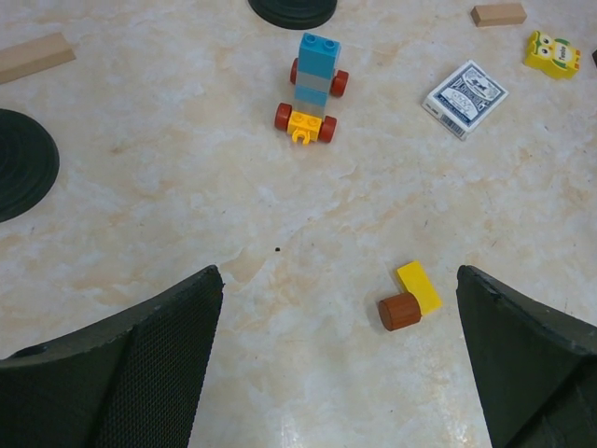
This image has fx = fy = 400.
Forward gap along the tool axis between gripper tips and the brown cylinder at pixel (x=400, y=310)?
Answer: around 9.2 centimeters
In which direction and by how much should the end effector translate sideways to align with the brown cylinder at pixel (x=400, y=310)?
Answer: right: 5.4 centimeters
